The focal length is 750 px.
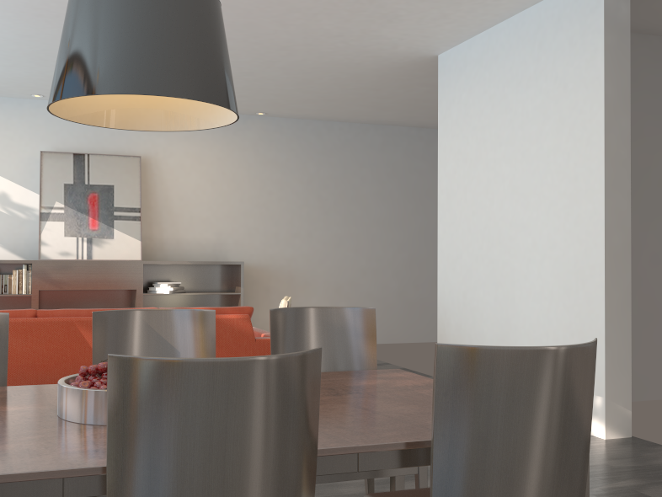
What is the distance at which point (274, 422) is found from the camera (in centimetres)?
156

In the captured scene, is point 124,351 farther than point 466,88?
No

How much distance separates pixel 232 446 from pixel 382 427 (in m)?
0.63

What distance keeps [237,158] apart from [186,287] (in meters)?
1.86

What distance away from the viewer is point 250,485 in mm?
1544

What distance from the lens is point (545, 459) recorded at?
1.80 metres

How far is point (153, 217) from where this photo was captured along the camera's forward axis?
31.5 feet

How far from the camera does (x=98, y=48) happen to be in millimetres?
2000

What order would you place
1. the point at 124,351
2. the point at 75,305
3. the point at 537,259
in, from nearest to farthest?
the point at 124,351
the point at 537,259
the point at 75,305

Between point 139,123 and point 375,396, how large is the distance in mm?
1217

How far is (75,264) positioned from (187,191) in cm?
184

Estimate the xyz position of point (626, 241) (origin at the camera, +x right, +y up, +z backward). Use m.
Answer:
(1.99, 0.05, -5.10)

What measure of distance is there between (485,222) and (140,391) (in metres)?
5.19

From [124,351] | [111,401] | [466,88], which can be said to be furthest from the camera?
[466,88]

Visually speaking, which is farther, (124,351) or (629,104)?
(629,104)

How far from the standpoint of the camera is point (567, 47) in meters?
5.41

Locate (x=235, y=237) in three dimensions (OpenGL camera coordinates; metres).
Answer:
(-1.28, 0.15, -9.99)

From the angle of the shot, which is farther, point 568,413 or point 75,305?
point 75,305

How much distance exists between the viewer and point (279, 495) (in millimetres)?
1593

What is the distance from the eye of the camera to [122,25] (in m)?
2.00

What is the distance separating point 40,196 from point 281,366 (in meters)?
8.13

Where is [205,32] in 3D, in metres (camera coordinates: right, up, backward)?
(-0.36, 0.62, -2.11)

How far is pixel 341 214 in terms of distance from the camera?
10.5m
